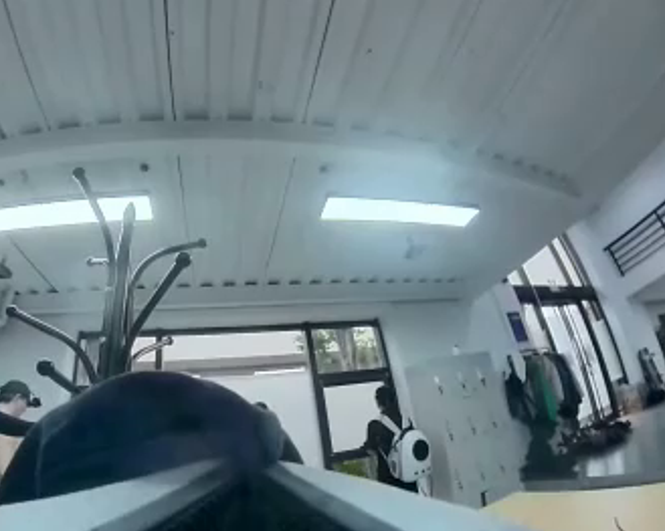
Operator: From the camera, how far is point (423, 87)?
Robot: Around 1.70m
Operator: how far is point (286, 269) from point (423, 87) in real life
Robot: Around 1.97m
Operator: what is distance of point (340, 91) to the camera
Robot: Around 1.62m
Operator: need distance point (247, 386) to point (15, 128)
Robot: Around 2.93m
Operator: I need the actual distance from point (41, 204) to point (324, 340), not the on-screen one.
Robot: Around 2.96m
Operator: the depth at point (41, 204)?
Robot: Around 1.17m
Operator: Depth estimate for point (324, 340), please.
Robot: Around 3.44m
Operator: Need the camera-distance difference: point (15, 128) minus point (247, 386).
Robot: Around -1.85m
